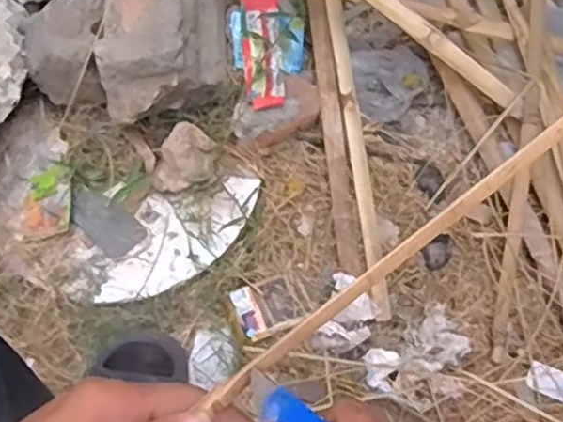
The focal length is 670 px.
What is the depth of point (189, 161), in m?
0.89
